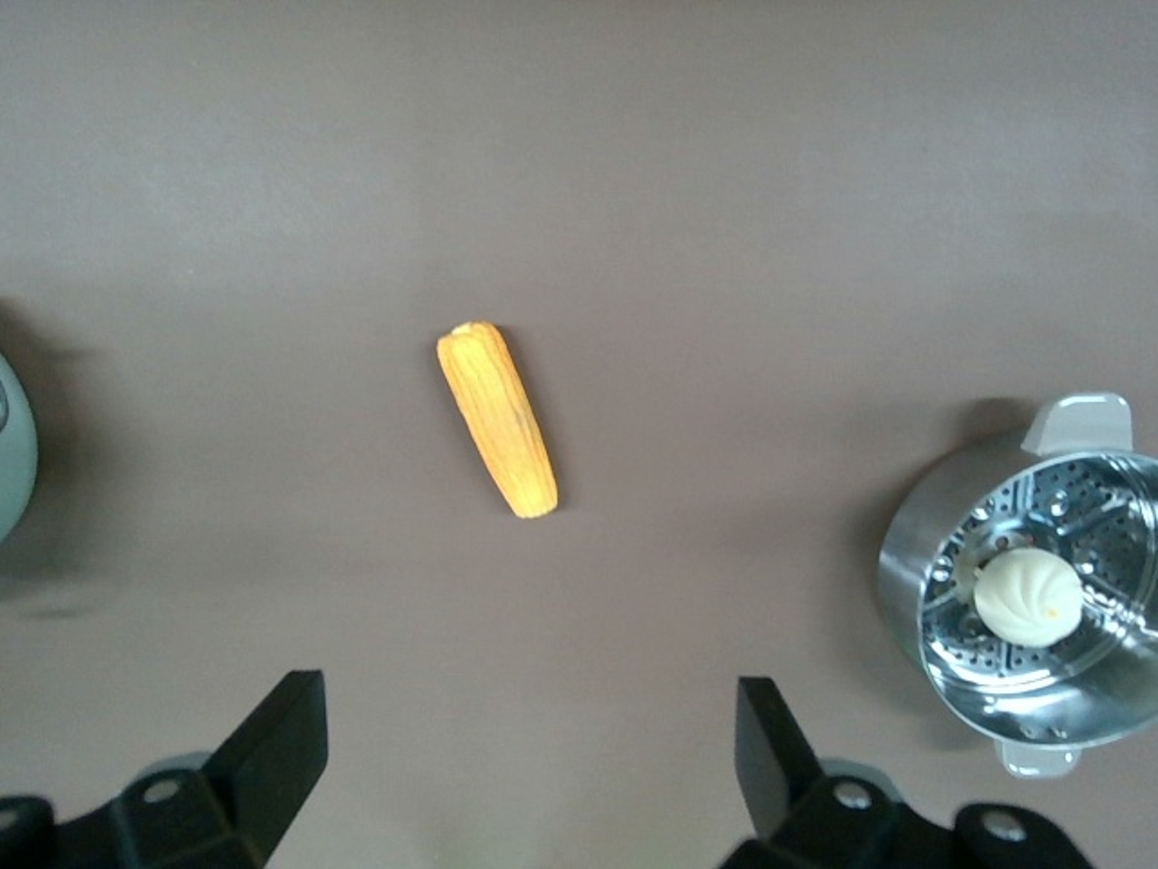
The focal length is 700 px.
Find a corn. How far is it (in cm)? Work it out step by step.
Position in the image: (476, 361)
Endpoints: (461, 327), (541, 515)
Apparent size = √((541 - 461)² + (515 - 327)²) = 204 px
Actual size ≈ 15.4 cm
Depth = focal length · actual size / apparent size = 700 · 15.4 / 204 = 52.8 cm
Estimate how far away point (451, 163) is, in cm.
51.5
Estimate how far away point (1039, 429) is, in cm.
49.5
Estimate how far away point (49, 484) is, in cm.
57.3
